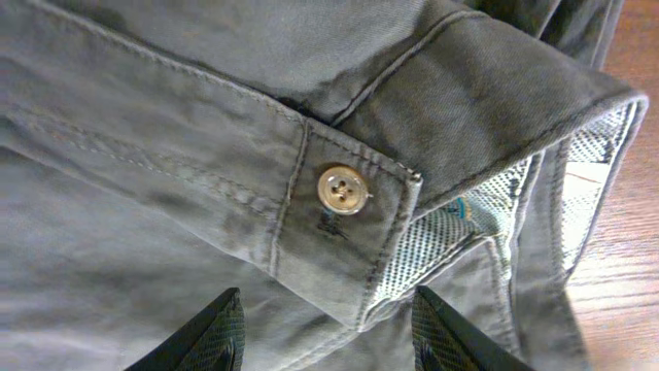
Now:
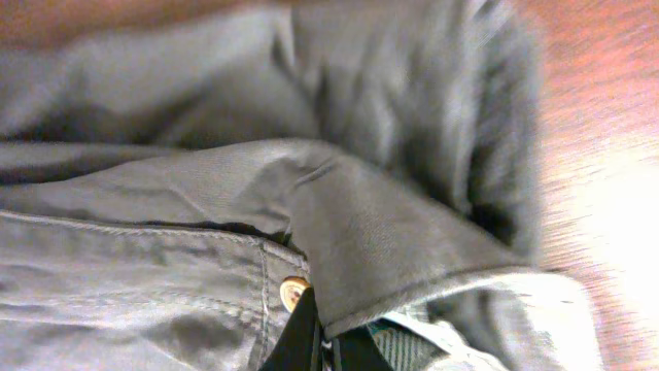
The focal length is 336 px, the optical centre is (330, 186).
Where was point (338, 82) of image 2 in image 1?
out of view
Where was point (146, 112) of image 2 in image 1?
out of view
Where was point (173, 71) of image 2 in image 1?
out of view
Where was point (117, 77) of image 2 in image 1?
out of view
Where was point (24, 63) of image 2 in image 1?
out of view
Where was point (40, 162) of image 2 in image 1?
out of view
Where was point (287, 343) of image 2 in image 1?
on the gripper
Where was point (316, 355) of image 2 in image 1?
on the gripper
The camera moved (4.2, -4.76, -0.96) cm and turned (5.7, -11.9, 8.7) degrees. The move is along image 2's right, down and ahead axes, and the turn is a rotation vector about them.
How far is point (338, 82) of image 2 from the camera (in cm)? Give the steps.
Match in image 1: out of view, so can't triangulate
Depth ≈ 15.0 cm
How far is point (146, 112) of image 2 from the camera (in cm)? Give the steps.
Match in image 1: out of view, so can't triangulate
Depth ≈ 16.0 cm
